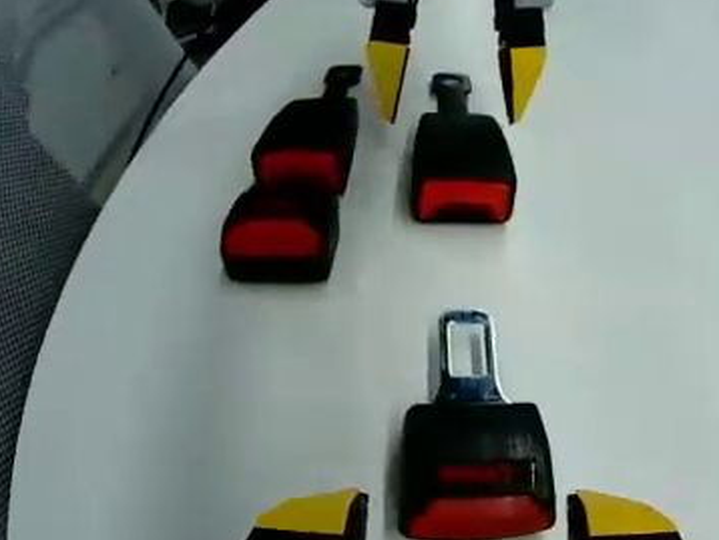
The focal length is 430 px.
range delta the spot at pixel <262, 49> minus the spot at pixel <583, 133>: 115 mm.
